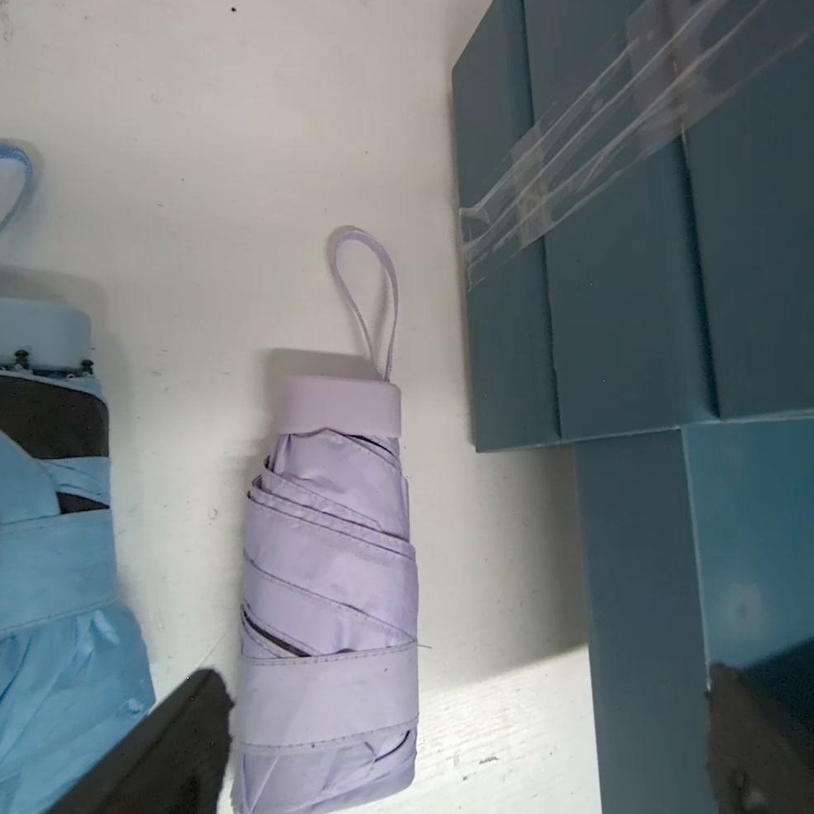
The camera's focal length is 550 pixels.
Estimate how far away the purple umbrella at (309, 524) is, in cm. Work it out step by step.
Real size ≈ 6.6 cm
Opposite edges: (246, 523), (408, 528)
Size in the image = sqrt((408 - 246)^2 + (528 - 523)^2) = 162 px
Distance = focal length * real size / size in the image = 550 * 6.6 / 162 = 22.4 cm
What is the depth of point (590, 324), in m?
0.202
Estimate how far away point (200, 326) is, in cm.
24.4
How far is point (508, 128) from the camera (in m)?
0.253
